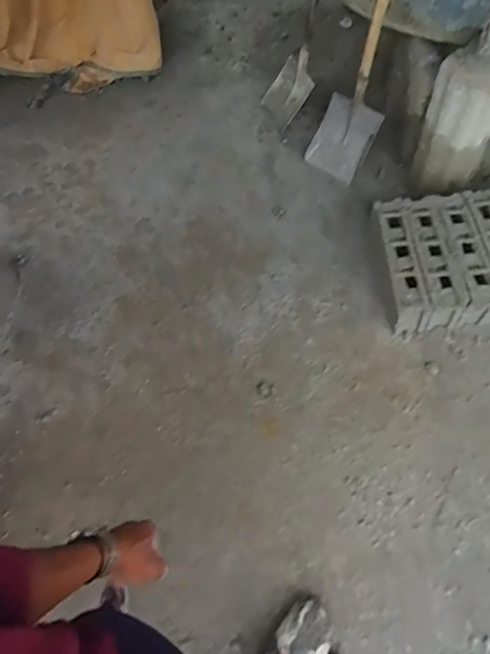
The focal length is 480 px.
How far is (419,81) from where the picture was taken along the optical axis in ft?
5.615

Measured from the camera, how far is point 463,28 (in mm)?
1455

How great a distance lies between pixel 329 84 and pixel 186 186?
89.6cm

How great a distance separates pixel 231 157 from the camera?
6.691 feet

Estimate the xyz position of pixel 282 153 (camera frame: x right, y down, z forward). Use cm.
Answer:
(16.7, -77.8, 206.0)

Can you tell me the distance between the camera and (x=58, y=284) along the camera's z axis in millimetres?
1779

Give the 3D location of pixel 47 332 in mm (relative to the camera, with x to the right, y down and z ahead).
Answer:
(-680, 10, 1679)

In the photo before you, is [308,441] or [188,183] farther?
[188,183]

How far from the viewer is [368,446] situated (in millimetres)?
1444

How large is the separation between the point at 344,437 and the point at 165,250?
3.139ft

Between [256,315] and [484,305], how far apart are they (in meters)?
0.718

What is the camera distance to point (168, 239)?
1882 millimetres

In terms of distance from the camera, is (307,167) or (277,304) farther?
(307,167)

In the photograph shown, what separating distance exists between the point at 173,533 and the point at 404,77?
1.850m

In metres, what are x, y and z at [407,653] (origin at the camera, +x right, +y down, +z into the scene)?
(0.385, 0.759, 1.239)

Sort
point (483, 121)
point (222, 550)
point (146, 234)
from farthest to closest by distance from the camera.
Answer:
point (146, 234) > point (483, 121) > point (222, 550)

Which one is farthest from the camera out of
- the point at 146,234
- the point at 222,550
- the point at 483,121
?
the point at 146,234

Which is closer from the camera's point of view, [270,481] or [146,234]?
[270,481]

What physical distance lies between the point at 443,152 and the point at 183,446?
1.326m

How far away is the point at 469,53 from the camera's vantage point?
146.6 cm

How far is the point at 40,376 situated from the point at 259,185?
1.124 m

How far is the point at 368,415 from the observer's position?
58.59 inches

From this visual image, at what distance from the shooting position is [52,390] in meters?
1.607
